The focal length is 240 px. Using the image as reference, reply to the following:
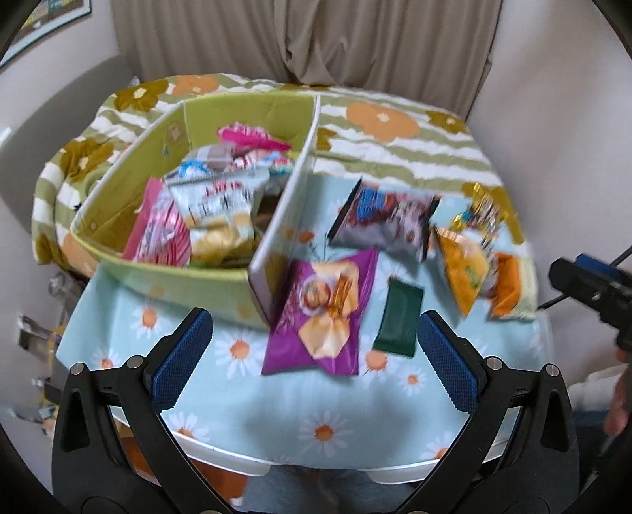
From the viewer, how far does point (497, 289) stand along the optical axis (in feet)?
0.924

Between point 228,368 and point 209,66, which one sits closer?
point 228,368

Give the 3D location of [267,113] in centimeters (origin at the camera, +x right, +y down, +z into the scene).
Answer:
(-8.1, -22.3, 37.0)

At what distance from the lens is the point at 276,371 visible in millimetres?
231

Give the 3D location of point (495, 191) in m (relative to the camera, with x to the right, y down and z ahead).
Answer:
(0.667, -0.191, 0.699)

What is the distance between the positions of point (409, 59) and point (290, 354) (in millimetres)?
1382

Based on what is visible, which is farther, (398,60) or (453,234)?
(398,60)

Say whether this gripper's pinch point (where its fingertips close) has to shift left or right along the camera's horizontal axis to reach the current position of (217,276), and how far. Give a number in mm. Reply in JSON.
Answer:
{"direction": "left", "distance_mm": 71}

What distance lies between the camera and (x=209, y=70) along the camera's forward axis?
3.155 ft

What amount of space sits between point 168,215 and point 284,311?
176 mm

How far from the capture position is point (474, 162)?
0.789 m

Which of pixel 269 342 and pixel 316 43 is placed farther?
pixel 316 43

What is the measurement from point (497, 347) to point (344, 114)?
94.1cm

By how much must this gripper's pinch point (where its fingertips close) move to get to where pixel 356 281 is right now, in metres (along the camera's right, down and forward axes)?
(0.041, 0.003, 0.102)

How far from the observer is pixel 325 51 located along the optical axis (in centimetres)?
91.9

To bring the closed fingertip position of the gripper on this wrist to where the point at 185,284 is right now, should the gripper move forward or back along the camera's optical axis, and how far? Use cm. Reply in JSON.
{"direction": "forward", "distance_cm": 5.8}

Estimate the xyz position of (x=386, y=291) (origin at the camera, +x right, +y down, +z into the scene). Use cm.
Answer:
(8.7, 5.9, 28.4)

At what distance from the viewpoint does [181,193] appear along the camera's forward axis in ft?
0.783

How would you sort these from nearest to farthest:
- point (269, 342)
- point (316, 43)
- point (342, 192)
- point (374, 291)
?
point (269, 342), point (374, 291), point (342, 192), point (316, 43)

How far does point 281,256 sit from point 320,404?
15.9cm

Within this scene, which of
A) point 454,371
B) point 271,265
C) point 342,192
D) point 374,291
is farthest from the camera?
point 342,192

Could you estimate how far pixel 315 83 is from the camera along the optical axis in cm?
107.8

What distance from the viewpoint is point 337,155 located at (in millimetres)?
729

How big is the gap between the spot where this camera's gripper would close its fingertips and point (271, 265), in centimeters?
7.4

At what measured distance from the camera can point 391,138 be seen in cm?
82.7

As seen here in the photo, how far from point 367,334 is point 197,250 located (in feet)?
0.668

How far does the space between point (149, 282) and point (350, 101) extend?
1.046m
